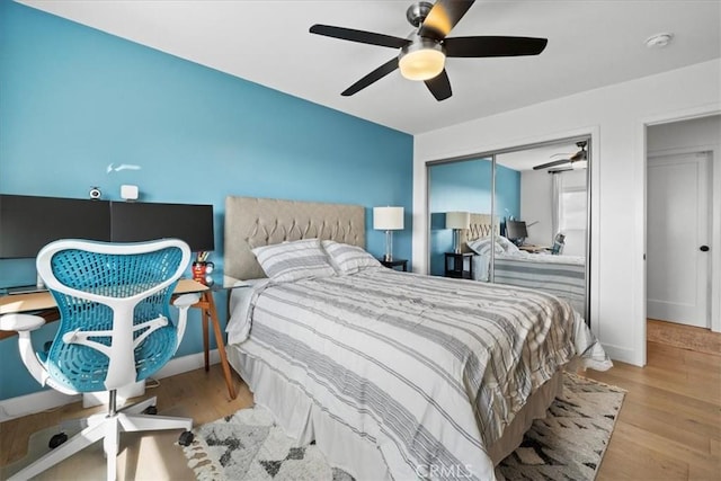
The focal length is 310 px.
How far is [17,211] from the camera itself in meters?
1.78

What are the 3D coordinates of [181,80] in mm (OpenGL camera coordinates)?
(-1477, 1323, -2557)

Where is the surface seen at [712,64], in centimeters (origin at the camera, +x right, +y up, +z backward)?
(282, 141, -248)

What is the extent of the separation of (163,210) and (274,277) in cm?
94

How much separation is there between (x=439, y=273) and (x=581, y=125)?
93.5 inches

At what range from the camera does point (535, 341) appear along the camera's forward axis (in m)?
1.60

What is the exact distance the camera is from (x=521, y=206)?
3.79 meters

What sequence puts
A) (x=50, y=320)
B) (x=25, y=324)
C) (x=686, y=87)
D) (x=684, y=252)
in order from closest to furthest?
(x=25, y=324)
(x=50, y=320)
(x=686, y=87)
(x=684, y=252)

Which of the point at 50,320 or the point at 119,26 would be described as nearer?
the point at 50,320

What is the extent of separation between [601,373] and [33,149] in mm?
4538

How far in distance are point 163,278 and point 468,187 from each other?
371 cm

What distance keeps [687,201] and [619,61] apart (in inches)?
105

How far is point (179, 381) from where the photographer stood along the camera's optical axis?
242 centimetres

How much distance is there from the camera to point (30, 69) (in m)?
1.97

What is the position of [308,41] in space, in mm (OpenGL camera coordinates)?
(-392, 1493, -2314)

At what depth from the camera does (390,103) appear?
3.41 metres

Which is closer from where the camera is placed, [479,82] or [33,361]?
[33,361]

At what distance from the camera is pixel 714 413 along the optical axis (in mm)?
2004

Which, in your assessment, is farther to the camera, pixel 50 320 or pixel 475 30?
pixel 475 30

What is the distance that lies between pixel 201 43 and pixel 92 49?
2.33 ft

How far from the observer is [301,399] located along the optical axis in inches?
67.9

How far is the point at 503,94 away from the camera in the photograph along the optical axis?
10.4 ft

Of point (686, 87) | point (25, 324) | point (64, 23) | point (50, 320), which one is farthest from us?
point (686, 87)
